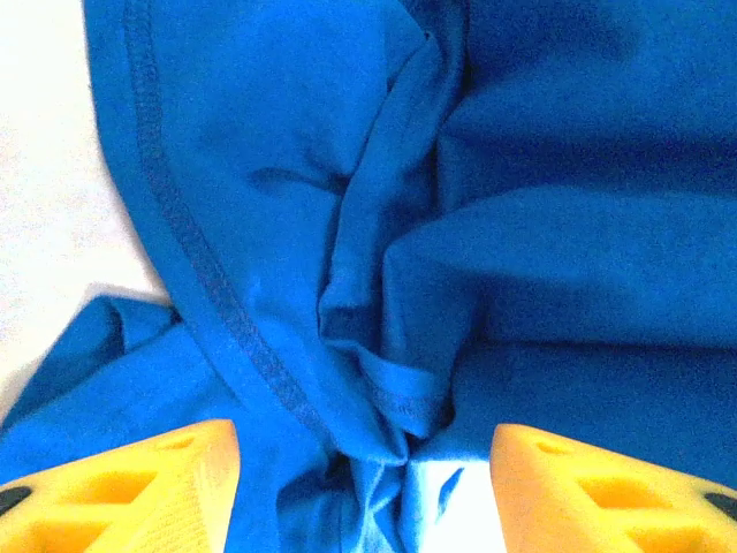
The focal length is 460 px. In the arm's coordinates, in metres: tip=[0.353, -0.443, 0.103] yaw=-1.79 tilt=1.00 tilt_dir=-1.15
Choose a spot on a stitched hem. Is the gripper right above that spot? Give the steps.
Stitched hem: at (173, 219)
Going straight down, the gripper lands at: (182, 402)
Error right in the image ≈ -0.007 m
Error up in the image ≈ 0.055 m
Image right, in the arm's axes = (cos(yaw), sin(yaw)) = (cos(-1.79), sin(-1.79)) = (-0.217, -0.976)
Image up, in the arm's axes = (-sin(yaw), cos(yaw)) = (0.976, -0.217)
Move = error right × image right + error up × image up = -0.007 × (-0.217, -0.976) + 0.055 × (0.976, -0.217) = (0.055, -0.005) m
Target = tip + move = (0.353, -0.443) + (0.055, -0.005) = (0.408, -0.448) m
Distance to move = √(0.055² + (-0.005)²) = 0.055 m
Lined up (within 0.02 m)? 0.055 ≥ 0.02, so no
